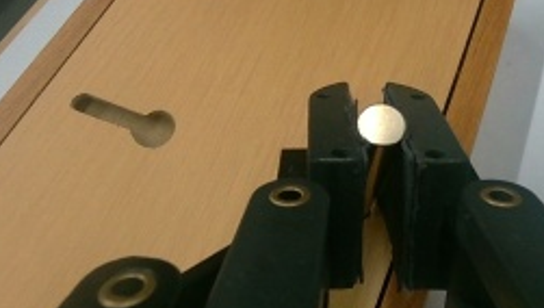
Point to the board. If something is missing from the image, reply 'None'. [202, 53]
What's the camera's distance to pixel [456, 178] (centimetres)? Write numbers in words. eight centimetres
How far into the scene is pixel [165, 113], counting from the camera (centimetres)? Write numbers in words. twelve centimetres
